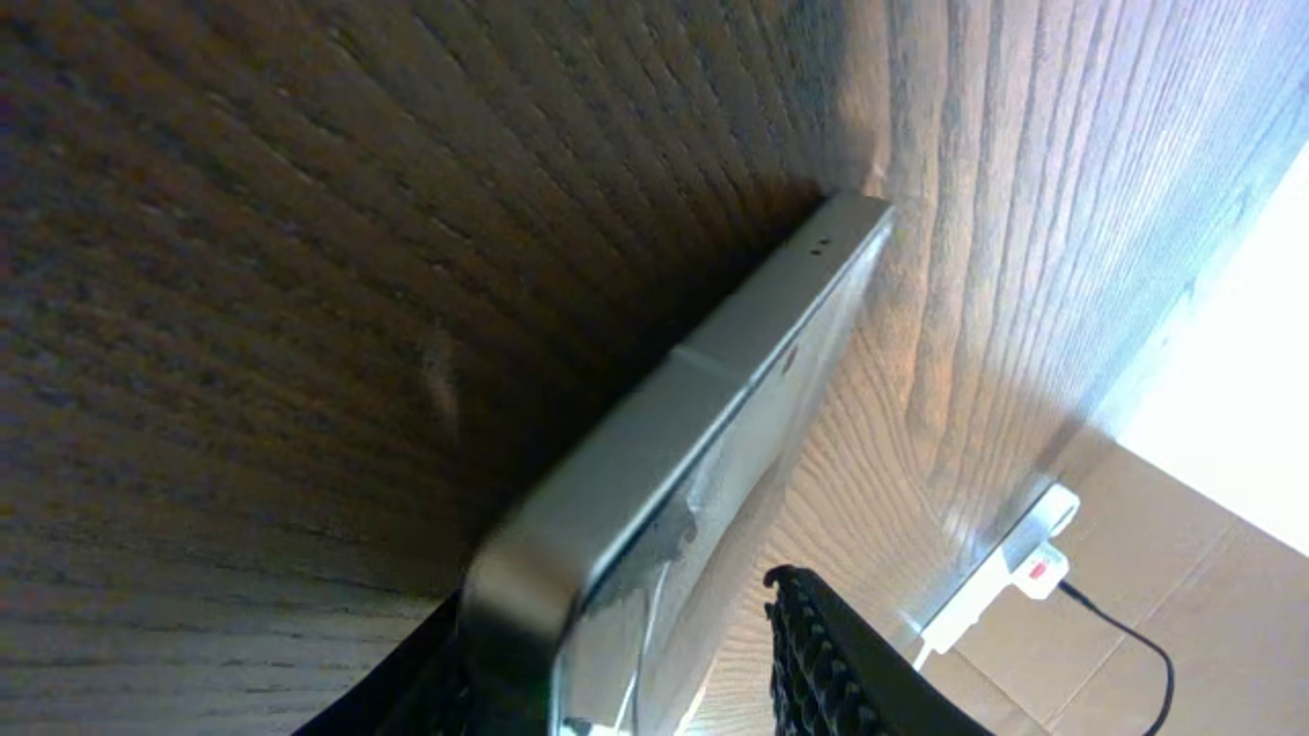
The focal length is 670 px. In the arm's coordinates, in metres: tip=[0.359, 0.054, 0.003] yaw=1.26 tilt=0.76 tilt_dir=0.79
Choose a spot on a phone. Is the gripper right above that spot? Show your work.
Phone: pixel (686, 461)
Where the gripper would land: (653, 604)
Gap right in the image: about 0.001 m
Gap up in the image: about 0.036 m
Image right, in the arm's axes = (cos(yaw), sin(yaw)) = (cos(1.26), sin(1.26)) = (0.306, 0.952)
Image up, in the arm's axes = (-sin(yaw), cos(yaw)) = (-0.952, 0.306)
Move = gap right * image right + gap up * image up = 0.001 * (0.306, 0.952) + 0.036 * (-0.952, 0.306) = (-0.034, 0.012) m
New position = tip + move = (0.359, 0.054) + (-0.034, 0.012) = (0.325, 0.066) m
Distance to move = sqrt((-0.034)^2 + 0.012^2) = 0.036 m
Lined up (within 0.02 m)? 0.036 >= 0.02, so no
